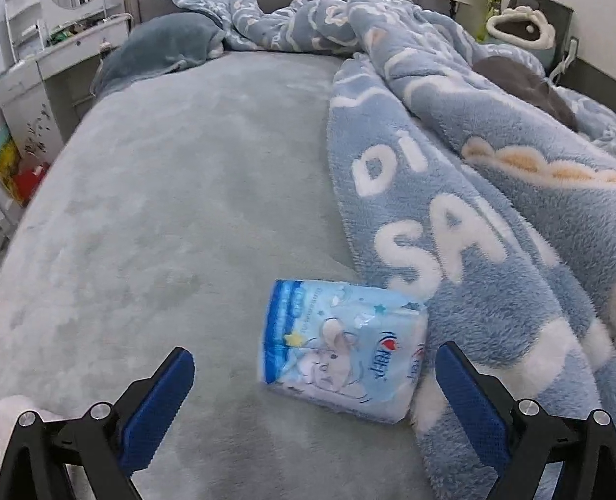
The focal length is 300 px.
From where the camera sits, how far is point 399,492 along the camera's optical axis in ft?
0.326

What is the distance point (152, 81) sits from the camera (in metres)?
0.569

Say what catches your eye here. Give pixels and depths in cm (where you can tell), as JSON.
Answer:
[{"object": "light blue tissue pack", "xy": [343, 350], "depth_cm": 12.4}, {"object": "white dresser", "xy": [50, 71]}, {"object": "grey pillow", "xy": [163, 51], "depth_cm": 63.0}, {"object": "blue fleece blanket", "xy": [510, 203], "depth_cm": 15.3}]

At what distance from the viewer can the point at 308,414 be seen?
0.423 feet

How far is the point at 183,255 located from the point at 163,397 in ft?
0.433

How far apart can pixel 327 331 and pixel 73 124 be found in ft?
5.961

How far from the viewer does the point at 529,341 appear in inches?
3.89

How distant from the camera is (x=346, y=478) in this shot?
10.7 centimetres

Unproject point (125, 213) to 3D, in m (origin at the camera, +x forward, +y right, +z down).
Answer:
(0.233, -0.163, -0.033)

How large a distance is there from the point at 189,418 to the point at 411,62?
0.379 meters

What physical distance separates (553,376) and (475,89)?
0.223 metres

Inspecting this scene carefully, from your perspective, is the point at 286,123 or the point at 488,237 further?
the point at 286,123

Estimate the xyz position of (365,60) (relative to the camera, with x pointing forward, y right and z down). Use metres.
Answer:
(0.409, 0.089, -0.305)

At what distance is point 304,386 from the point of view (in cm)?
12.4

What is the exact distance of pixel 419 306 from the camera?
0.127 m

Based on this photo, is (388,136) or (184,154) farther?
(184,154)

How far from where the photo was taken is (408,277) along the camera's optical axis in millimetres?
148

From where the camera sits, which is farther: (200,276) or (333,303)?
(200,276)
